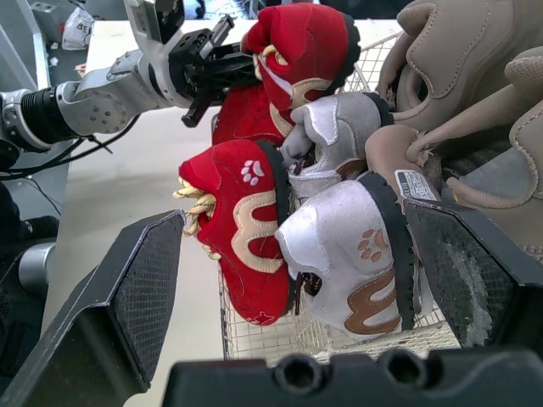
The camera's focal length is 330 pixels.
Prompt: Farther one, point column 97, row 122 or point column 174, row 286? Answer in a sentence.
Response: Of the two, point column 97, row 122 and point column 174, row 286, the farther is point column 97, row 122.

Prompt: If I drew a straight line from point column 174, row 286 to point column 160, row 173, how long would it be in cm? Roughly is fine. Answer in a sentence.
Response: The 3D distance between point column 174, row 286 and point column 160, row 173 comes to 37 centimetres.

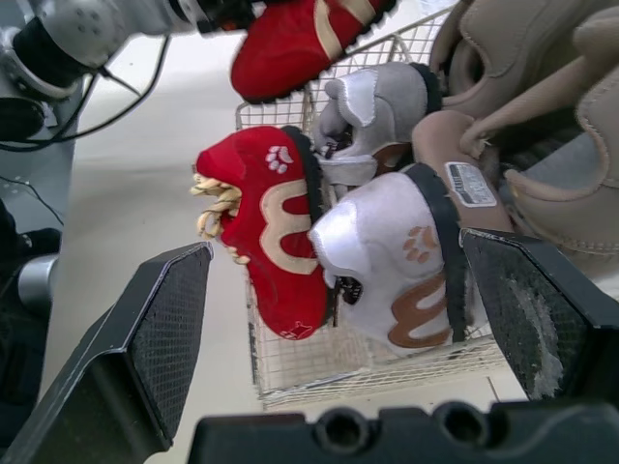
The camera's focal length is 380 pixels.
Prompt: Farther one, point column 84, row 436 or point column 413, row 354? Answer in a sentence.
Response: Of the two, point column 84, row 436 and point column 413, row 354, the farther is point column 413, row 354.

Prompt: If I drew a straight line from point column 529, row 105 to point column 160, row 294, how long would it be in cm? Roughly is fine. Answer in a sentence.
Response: The 3D distance between point column 529, row 105 and point column 160, row 294 comes to 17 centimetres.

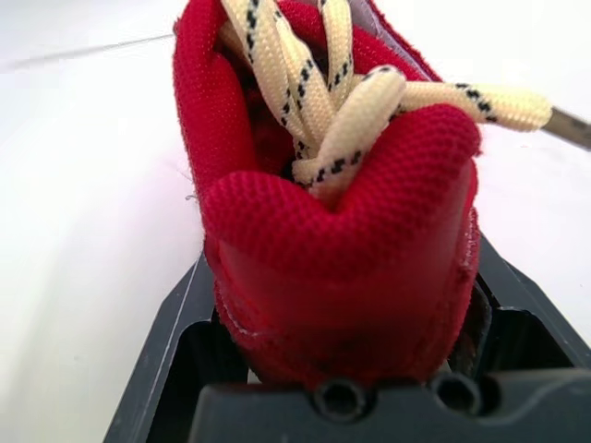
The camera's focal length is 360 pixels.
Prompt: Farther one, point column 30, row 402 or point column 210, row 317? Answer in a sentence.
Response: Of the two, point column 30, row 402 and point column 210, row 317, the farther is point column 30, row 402.

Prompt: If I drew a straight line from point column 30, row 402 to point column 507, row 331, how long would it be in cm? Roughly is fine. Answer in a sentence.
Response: The 3D distance between point column 30, row 402 and point column 507, row 331 comes to 11 centimetres.

